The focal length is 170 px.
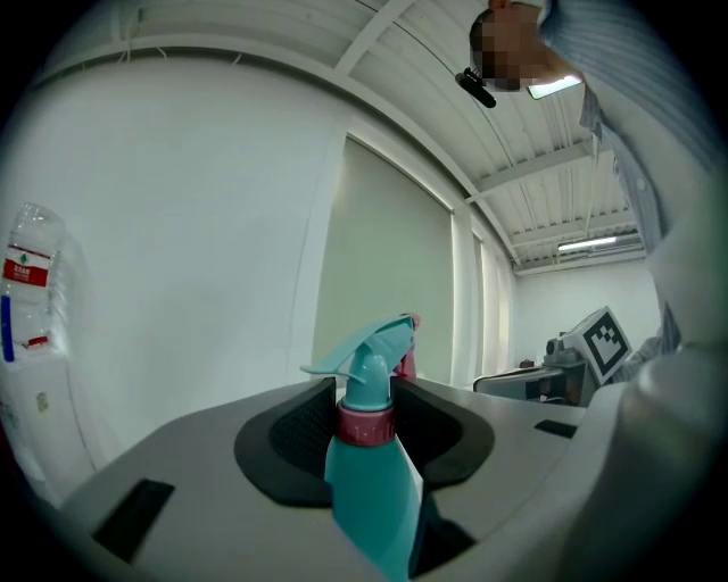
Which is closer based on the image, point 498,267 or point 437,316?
point 437,316

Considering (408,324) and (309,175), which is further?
(309,175)

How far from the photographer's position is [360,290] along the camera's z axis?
1021 millimetres

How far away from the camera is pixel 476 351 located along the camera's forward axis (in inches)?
65.84

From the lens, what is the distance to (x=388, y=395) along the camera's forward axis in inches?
3.60

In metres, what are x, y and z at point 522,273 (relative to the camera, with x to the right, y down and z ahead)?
(4.021, -0.478, 3.433)

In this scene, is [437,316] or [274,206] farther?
[437,316]

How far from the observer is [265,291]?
1.883 feet

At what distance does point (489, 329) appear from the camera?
7.655ft

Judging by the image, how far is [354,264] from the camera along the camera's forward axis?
101.5cm

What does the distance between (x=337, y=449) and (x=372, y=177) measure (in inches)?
59.02

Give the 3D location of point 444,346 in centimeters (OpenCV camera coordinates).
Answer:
(79.5, 53.8, 157.5)

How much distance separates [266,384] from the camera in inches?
21.03

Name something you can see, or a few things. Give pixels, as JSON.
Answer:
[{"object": "teal spray bottle", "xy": [370, 477]}]

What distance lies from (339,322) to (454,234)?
6.021 feet

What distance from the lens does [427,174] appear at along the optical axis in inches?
57.65

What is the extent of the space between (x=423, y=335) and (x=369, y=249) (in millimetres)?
844

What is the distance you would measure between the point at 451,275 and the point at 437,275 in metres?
0.315
